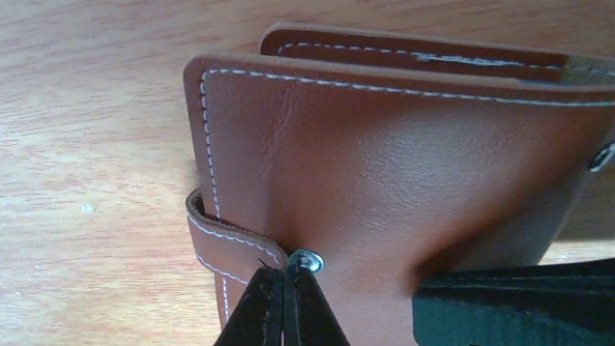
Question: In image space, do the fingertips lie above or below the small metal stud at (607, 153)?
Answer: below

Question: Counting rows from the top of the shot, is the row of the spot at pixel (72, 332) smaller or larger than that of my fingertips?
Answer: larger

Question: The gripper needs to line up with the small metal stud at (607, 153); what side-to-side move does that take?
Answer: 0.064 metres to the right

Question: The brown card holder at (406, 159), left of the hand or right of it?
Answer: right

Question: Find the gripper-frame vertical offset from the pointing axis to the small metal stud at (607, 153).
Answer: 0.036 metres up

